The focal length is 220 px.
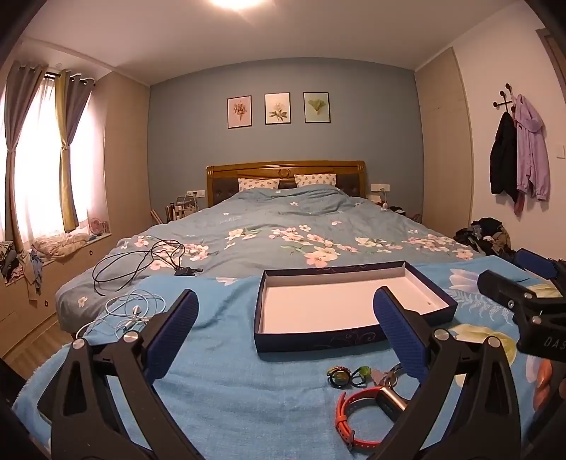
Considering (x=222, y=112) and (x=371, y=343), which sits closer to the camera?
(x=371, y=343)

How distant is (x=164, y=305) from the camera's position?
319mm

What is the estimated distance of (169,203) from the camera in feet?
8.307

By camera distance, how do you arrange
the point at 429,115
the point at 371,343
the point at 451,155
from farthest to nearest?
the point at 429,115
the point at 451,155
the point at 371,343

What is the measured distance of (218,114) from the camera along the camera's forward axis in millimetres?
2254

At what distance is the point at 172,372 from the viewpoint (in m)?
0.185

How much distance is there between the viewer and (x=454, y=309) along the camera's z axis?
0.235 metres

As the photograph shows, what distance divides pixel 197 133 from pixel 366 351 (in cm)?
272.0

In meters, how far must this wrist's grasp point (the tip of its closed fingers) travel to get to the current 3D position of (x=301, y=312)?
0.212

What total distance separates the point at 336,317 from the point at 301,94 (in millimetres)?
2504

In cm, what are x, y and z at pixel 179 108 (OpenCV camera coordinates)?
(-135.2, -152.5, 223.3)

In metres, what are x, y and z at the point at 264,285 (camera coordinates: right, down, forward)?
(-0.038, 0.102, 0.378)

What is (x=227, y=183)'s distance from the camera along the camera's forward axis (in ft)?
7.651

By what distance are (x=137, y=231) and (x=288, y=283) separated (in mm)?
2623

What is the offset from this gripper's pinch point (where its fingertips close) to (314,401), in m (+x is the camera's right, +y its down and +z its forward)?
(0.028, 0.134, 0.030)

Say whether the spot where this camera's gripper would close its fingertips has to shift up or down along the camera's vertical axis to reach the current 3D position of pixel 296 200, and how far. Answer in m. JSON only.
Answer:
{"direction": "up", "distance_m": 0.288}

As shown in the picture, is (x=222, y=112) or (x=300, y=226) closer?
(x=300, y=226)

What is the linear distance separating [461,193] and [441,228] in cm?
52.3

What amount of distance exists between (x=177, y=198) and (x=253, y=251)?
2.251 metres

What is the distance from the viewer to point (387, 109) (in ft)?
7.044

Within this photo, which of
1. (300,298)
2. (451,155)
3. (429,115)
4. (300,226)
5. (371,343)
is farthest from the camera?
(429,115)

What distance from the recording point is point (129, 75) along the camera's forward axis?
1.618m

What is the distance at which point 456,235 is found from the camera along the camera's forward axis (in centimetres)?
145.4

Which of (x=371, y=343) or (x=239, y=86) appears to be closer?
(x=371, y=343)

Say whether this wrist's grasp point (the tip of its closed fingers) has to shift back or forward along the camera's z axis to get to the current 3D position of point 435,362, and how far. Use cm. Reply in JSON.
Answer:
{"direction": "back", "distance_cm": 8.5}

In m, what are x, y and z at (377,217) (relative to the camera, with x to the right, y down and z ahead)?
(0.602, -0.068, 1.334)

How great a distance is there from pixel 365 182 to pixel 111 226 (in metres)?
2.917
